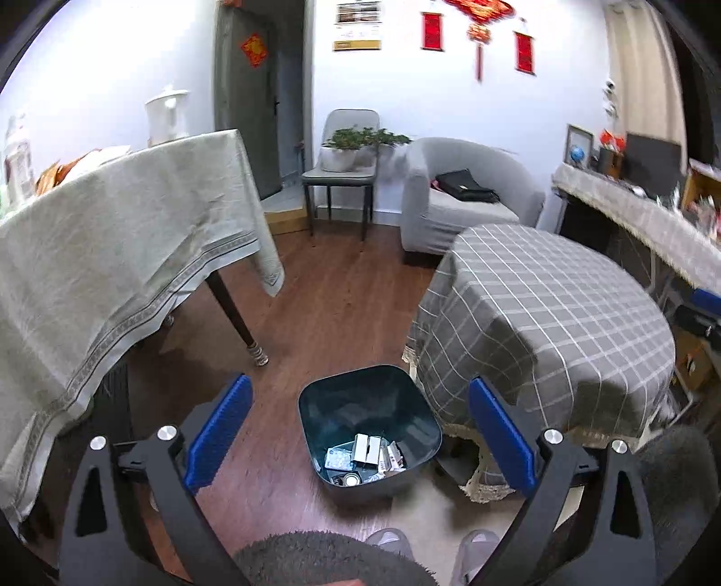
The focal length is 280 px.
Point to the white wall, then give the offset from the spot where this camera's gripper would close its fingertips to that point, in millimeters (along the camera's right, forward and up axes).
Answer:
(451,113), offset (595, 1286, 1218)

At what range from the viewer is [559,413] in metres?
0.24

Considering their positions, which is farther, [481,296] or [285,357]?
[285,357]

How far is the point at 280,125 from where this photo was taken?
2524 millimetres

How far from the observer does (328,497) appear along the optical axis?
21.38 inches

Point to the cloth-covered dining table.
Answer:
(113, 233)

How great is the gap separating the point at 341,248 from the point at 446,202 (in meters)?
0.66

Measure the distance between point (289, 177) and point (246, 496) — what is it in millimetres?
3220

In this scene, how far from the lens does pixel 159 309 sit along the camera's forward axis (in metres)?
0.38

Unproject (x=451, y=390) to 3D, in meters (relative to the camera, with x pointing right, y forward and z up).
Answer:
(0.141, 0.388, -0.139)

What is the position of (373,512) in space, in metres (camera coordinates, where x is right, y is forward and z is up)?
(0.035, 0.510, -0.506)

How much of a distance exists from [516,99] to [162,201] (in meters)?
1.97

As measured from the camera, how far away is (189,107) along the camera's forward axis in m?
1.38

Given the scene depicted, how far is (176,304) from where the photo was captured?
42.1cm

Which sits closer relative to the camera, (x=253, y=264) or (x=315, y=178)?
(x=253, y=264)

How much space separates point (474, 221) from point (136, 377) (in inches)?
63.43

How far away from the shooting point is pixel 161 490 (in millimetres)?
44

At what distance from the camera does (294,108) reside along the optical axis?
2.64 metres

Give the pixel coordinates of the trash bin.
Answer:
[369,428]

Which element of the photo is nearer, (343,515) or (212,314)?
(343,515)
